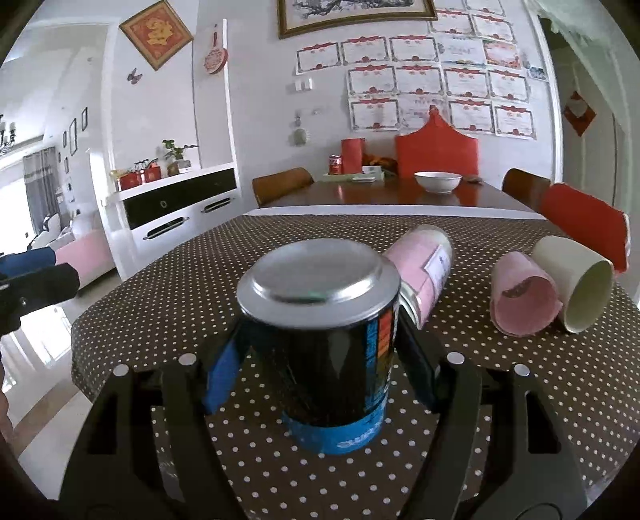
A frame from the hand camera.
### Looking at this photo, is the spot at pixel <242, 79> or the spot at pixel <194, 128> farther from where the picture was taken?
The spot at pixel <194, 128>, I'd say.

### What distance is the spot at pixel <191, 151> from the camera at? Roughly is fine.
Roughly 1.6 m from the viewpoint.

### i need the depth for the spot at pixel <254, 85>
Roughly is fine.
About 1.3 m.

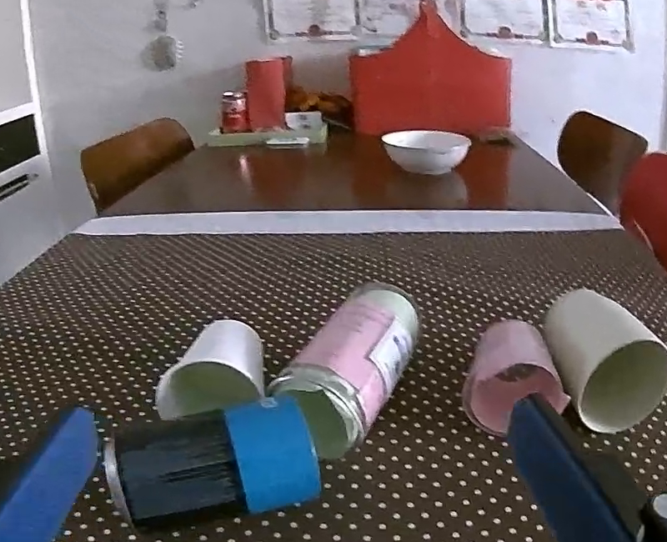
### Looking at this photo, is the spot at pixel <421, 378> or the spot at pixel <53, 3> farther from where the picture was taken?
The spot at pixel <53, 3>, I'd say.

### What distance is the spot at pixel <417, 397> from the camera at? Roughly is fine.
Roughly 0.4 m from the viewpoint.

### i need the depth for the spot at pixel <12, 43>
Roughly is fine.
About 1.4 m.

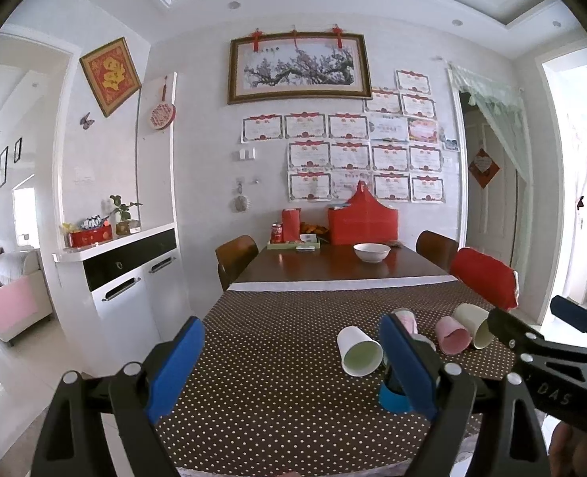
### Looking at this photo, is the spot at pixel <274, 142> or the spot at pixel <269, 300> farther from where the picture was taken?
The spot at pixel <274, 142>, I'd say.

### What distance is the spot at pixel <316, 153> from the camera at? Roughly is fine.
Roughly 1.5 m from the viewpoint.

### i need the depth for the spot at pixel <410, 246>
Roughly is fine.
About 1.6 m.

